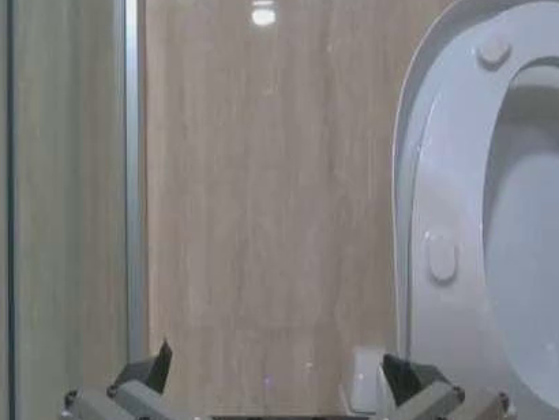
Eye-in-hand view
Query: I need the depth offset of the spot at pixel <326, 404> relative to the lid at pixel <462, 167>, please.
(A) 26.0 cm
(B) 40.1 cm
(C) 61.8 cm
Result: (A) 26.0 cm
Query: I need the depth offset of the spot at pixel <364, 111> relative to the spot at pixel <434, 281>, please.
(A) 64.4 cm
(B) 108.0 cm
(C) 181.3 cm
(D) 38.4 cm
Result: (D) 38.4 cm
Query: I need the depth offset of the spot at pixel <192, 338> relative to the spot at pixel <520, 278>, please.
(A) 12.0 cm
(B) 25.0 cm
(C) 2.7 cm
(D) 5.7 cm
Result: (B) 25.0 cm
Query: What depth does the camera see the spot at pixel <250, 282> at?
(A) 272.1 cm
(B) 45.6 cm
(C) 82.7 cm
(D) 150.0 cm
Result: (C) 82.7 cm
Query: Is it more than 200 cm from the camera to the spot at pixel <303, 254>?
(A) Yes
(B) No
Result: (B) No
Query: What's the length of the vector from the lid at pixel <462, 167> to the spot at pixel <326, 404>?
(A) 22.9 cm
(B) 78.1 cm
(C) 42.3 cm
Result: (C) 42.3 cm
